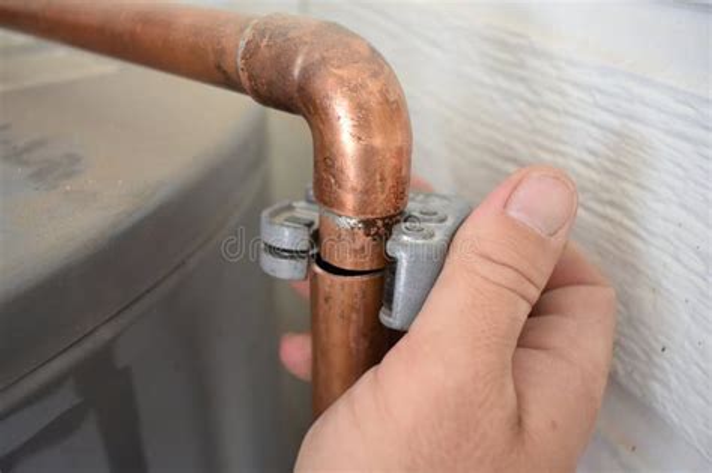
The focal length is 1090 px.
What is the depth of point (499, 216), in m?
0.252
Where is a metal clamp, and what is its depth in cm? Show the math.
Pixel: (401, 248)
Opposite edges: (263, 242), (445, 253)
Apparent size = sqrt((445 - 263)^2 + (253 - 242)^2) = 182 px
True size: about 4.3 cm
Distance from the camera = focal length * true size / apparent size = 1090 * 4.3 / 182 = 25.8 cm
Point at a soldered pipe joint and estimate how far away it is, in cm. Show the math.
Pixel: (337, 126)
Opposite edges: (289, 15), (385, 262)
Apparent size = sqrt((385 - 289)^2 + (262 - 15)^2) = 265 px
True size: about 6.1 cm
Distance from the camera = focal length * true size / apparent size = 1090 * 6.1 / 265 = 25.1 cm
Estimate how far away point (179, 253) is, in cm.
28.7
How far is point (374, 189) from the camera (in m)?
0.249
